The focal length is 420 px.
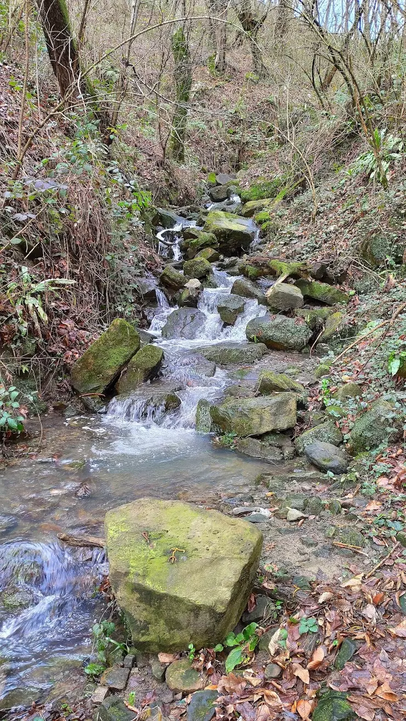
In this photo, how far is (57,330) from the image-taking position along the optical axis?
656 centimetres

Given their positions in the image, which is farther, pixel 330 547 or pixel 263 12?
pixel 263 12

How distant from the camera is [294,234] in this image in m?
11.1

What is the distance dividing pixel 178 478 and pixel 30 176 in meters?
4.56

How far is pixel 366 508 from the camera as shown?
3.56m

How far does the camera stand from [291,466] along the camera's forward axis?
5.04 meters

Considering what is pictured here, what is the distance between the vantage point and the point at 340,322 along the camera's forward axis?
782 centimetres

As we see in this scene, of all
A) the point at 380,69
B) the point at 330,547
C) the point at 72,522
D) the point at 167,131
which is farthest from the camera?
the point at 167,131

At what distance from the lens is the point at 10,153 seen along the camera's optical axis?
21.0 ft

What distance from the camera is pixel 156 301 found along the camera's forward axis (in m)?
9.72

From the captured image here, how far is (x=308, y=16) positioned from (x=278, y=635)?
1102 centimetres

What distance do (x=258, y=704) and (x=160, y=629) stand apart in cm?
71

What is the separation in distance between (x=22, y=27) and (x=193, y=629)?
9.63 meters

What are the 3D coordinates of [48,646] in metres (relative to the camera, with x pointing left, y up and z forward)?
(1.12, -2.08, 3.05)

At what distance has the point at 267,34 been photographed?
47.9 ft

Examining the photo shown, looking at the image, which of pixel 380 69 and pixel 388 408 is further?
pixel 380 69

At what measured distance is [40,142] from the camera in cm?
674

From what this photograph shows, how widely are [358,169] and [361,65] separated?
2.71 meters

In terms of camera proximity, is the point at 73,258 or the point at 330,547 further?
the point at 73,258

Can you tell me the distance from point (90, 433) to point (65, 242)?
3131 millimetres

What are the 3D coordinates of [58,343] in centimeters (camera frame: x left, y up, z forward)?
(225, 27, 653)

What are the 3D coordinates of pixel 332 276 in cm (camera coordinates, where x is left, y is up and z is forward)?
(-287, 186, 930)

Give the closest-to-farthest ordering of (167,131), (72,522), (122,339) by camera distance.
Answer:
(72,522) → (122,339) → (167,131)
